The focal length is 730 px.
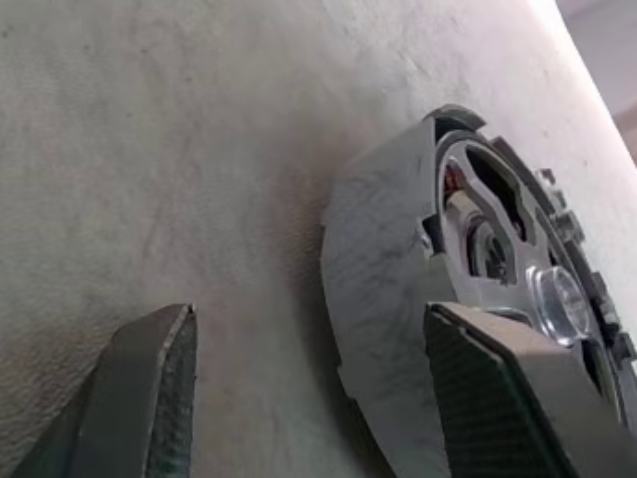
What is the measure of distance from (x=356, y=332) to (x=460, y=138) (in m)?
0.061

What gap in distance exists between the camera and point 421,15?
288 millimetres

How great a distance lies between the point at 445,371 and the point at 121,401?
0.051 metres

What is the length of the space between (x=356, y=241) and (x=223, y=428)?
5.6cm

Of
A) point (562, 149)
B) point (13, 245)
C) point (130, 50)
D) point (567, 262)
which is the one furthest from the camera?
point (562, 149)

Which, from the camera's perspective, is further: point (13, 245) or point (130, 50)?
point (130, 50)

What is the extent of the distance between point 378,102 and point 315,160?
0.180 ft

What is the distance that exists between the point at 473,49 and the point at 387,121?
134mm

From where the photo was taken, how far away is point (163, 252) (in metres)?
0.112

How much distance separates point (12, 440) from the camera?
0.077 m

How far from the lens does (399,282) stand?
0.457 feet

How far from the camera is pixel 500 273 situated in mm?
174

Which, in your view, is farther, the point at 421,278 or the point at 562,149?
the point at 562,149

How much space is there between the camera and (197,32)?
0.149 metres

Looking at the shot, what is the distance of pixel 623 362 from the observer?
8.82 inches

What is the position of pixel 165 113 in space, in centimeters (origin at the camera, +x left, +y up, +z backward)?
(2.8, 2.2, -12.8)

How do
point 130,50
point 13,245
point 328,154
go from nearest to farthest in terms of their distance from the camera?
point 13,245 < point 130,50 < point 328,154

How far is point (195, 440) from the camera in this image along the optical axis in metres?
0.101

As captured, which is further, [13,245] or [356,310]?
[356,310]

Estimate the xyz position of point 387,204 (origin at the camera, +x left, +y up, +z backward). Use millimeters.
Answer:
(-13, 7, -150)

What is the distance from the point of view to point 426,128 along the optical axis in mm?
165

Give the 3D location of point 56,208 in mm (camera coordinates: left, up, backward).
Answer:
(37, 4, -99)

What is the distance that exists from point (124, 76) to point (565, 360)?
84 millimetres
